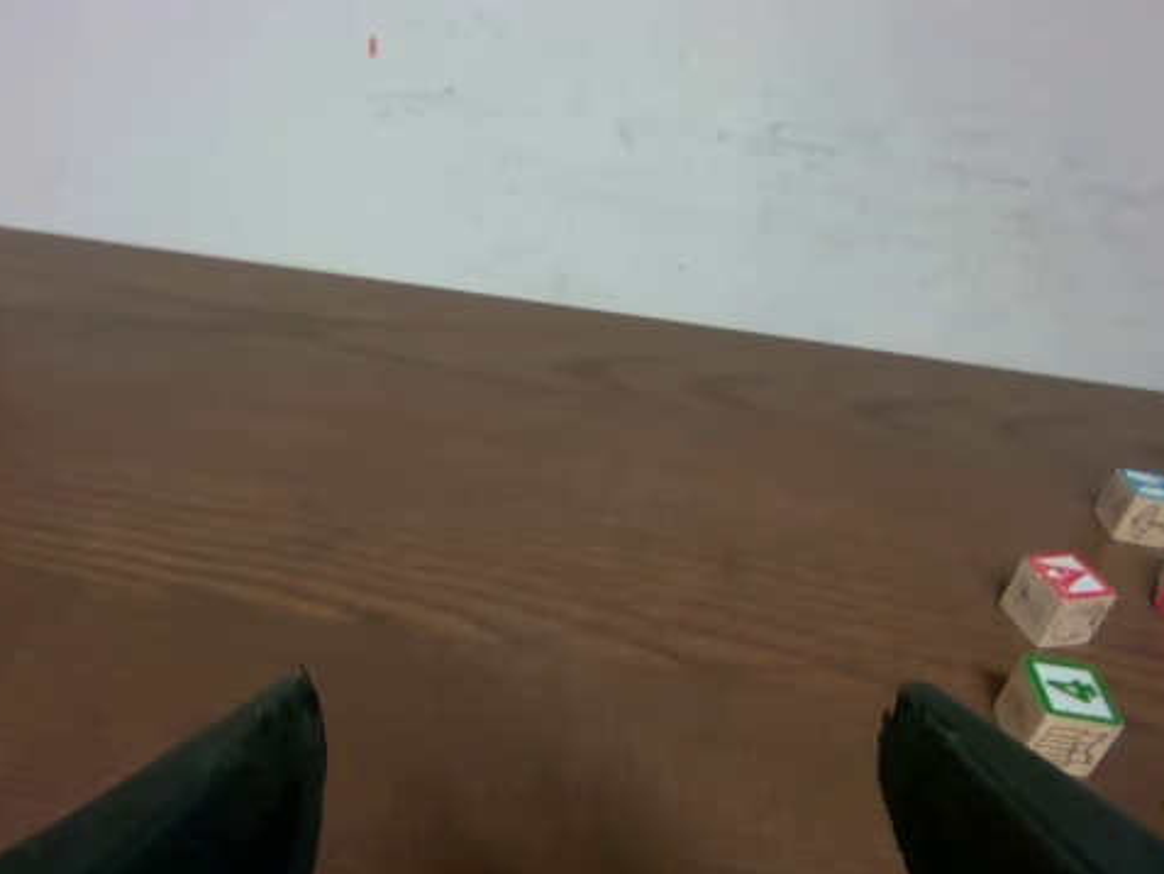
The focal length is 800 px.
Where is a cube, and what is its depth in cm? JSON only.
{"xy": [1057, 599], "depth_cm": 34.1}
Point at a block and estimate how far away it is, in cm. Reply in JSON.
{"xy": [1057, 711], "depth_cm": 28.3}
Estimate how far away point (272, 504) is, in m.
0.378
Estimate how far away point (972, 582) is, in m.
0.389
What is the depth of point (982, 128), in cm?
52.7
